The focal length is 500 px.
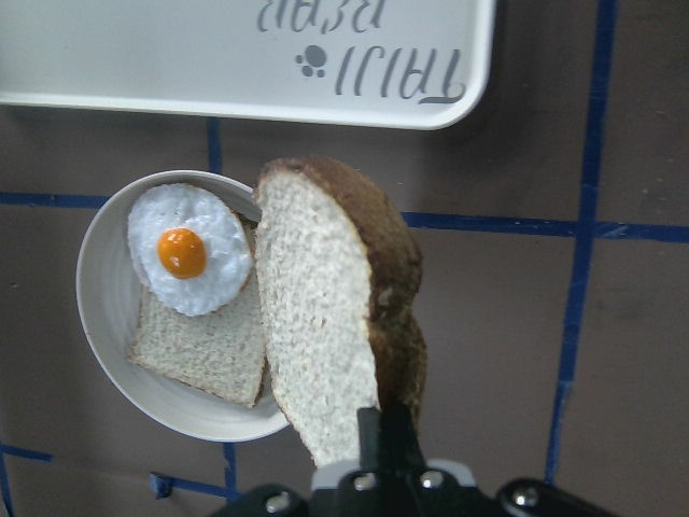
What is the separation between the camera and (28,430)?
45.4cm

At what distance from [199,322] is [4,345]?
0.21 metres

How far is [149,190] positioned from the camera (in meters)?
0.34

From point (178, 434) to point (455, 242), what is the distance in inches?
10.91

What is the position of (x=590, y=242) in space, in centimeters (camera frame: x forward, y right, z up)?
(30.5, 14.8, 1.0)

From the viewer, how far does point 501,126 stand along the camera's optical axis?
301mm

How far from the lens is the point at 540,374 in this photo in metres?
0.33

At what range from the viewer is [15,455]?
1.528 ft

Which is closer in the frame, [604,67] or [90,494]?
[604,67]

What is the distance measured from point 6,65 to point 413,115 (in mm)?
304

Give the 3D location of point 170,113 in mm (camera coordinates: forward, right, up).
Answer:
(348, -122, 101)

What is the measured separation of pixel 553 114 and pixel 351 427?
22.5cm

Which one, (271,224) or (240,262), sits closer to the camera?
(271,224)

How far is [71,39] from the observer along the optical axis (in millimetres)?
352

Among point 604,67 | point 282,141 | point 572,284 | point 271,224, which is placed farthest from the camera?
point 282,141

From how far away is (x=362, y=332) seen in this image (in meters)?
0.15

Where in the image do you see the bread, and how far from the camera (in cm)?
(317, 324), 17.4 cm

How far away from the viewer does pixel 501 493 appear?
0.351 ft
